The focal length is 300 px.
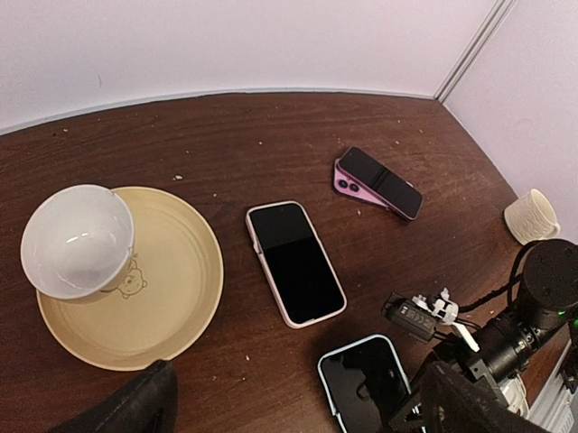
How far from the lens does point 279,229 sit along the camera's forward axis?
0.359 metres

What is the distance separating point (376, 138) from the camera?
547 millimetres

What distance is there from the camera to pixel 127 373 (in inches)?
9.21

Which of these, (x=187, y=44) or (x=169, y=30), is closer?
(x=169, y=30)

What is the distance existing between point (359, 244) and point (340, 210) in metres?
0.056

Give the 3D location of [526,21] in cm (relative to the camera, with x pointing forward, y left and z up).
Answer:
(50.8, -59.4, 53.1)

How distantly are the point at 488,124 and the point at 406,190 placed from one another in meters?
0.497

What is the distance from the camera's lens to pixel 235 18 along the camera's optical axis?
40.3 cm

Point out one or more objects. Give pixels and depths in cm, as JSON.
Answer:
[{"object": "mug", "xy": [533, 217], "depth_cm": 48.3}, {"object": "plate", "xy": [172, 299], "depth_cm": 28.5}]

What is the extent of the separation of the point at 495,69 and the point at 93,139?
936 mm

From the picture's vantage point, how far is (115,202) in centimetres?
25.5

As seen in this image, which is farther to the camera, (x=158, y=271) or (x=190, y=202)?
(x=190, y=202)

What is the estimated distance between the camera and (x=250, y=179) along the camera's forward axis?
0.402 m

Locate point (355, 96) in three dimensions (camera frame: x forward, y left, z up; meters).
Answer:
(0.618, -0.128, 0.285)

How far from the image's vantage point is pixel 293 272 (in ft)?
1.096

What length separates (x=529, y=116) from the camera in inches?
23.44

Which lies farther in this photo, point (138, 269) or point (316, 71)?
point (316, 71)

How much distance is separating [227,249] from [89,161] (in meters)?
0.232
